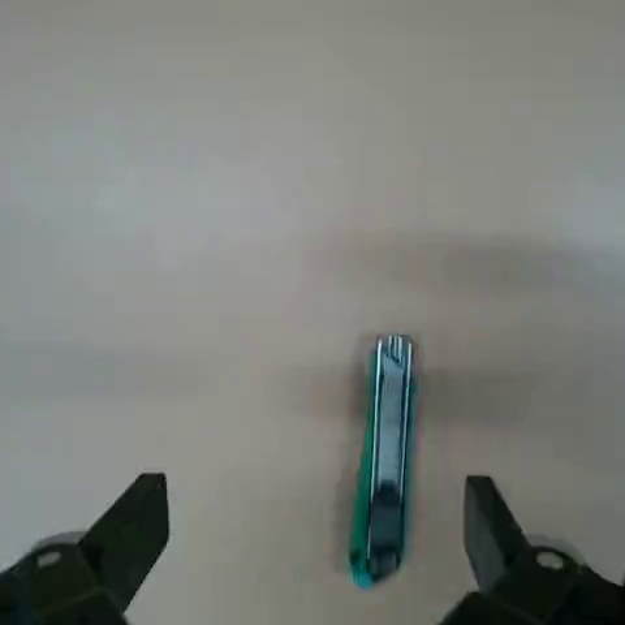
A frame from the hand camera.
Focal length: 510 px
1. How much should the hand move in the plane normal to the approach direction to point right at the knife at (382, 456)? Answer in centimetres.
The gripper should go 2.9cm to the right and 5.8cm down.
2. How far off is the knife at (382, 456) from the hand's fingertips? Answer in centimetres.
Estimated at 17.5cm.
